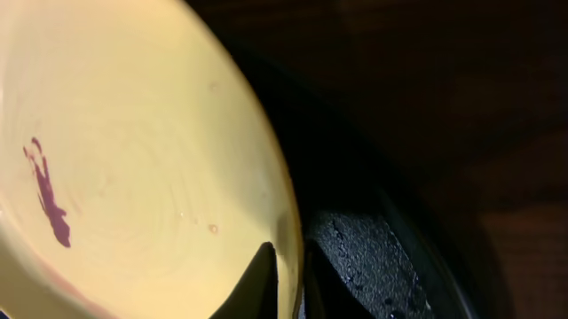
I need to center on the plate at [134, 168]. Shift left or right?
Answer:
Left
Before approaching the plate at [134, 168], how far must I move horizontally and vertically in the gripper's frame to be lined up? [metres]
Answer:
0.057 m left and 0.021 m up
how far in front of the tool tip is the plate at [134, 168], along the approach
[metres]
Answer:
0.027 m
